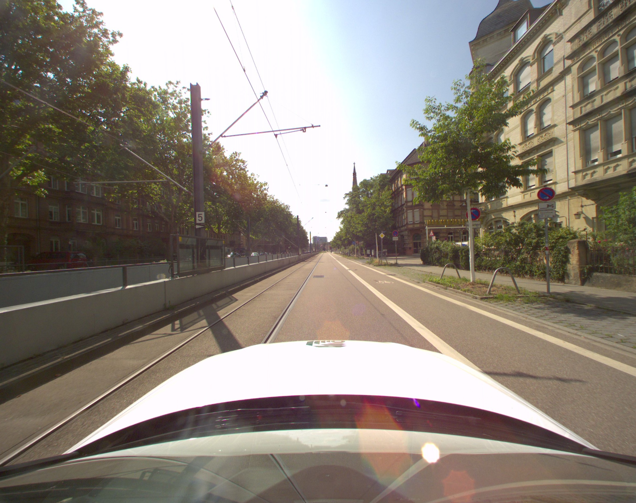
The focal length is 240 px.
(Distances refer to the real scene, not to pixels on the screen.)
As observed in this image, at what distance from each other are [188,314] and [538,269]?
12864 millimetres

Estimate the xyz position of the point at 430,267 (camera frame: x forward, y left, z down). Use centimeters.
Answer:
(1726, -787, 127)

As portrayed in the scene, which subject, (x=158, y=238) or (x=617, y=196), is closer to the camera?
(x=617, y=196)

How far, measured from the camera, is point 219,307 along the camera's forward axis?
671cm

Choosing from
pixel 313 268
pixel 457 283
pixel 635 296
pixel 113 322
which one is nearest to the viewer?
pixel 113 322

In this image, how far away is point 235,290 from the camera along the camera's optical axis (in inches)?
362

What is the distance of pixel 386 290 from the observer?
888 centimetres

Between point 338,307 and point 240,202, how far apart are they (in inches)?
1621

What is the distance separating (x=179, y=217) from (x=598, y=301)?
35836mm

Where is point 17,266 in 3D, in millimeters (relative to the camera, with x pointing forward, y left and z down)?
(9334, 11970, 618)

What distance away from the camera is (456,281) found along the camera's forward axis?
9.43 m

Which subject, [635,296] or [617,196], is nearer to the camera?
[635,296]

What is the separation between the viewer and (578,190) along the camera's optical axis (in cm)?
1279

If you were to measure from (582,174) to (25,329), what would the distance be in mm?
20627

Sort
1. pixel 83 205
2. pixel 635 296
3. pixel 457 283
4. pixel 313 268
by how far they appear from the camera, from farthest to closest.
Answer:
pixel 83 205 → pixel 313 268 → pixel 457 283 → pixel 635 296

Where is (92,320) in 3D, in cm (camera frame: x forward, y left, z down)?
(410, 397, 120)

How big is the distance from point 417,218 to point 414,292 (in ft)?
113

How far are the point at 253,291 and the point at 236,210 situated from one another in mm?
38563

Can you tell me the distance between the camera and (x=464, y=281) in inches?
370

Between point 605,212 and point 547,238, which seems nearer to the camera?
point 547,238

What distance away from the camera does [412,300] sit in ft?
23.3

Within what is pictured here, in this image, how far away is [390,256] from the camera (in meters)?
42.0

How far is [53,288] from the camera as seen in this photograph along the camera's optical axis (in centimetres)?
1048
